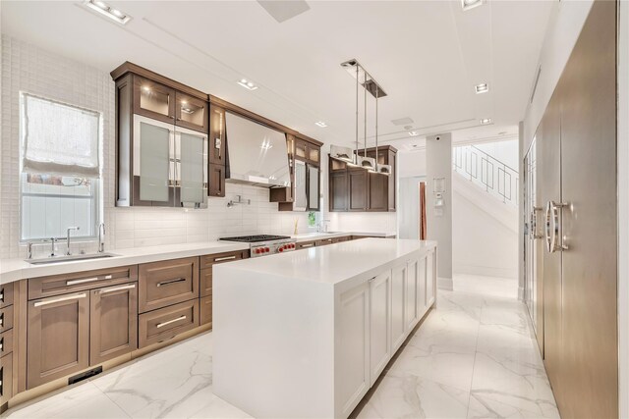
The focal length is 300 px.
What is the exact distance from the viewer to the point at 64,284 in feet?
7.09

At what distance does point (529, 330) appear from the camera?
320cm

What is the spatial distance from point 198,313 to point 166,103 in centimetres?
224

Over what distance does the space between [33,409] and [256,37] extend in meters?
3.06

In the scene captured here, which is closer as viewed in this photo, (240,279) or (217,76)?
(240,279)

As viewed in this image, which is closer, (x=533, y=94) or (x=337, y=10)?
(x=337, y=10)

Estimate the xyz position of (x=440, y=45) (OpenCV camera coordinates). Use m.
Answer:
(1.06, -1.37, 2.47)

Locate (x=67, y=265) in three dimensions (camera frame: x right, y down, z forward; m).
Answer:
(-1.80, 0.41, 2.15)

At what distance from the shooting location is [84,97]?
277 cm

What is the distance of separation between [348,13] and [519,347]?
326 centimetres

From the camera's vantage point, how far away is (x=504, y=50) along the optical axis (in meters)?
2.55

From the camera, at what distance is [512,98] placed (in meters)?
3.58

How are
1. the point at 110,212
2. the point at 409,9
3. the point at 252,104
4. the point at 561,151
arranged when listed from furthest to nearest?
the point at 252,104 → the point at 110,212 → the point at 409,9 → the point at 561,151

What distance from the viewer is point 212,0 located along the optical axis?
1965 mm

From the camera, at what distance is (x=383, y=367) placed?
84.9 inches

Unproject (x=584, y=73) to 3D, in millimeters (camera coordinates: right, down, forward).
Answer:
(1151, -583, 1259)

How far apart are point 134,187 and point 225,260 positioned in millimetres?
1189

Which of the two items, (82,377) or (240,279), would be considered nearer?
(240,279)

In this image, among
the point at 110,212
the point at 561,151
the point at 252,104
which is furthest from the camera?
the point at 252,104

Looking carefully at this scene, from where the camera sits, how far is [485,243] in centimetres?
603

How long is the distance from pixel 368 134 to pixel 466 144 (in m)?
2.21

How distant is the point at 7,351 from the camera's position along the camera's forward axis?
1.90 metres

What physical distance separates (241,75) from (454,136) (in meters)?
4.10
